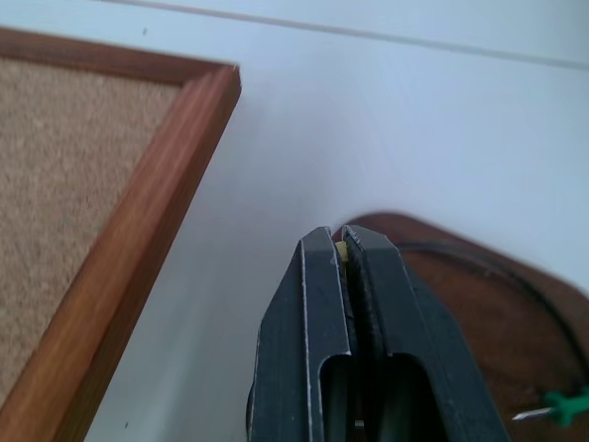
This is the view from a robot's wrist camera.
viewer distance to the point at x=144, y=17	21.5 cm.
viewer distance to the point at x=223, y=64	17.0 cm.
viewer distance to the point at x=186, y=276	13.3 cm.
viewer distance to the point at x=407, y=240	14.0 cm.
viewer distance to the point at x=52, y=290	12.0 cm.
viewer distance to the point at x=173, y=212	13.7 cm.
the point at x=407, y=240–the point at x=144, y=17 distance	18.8 cm.
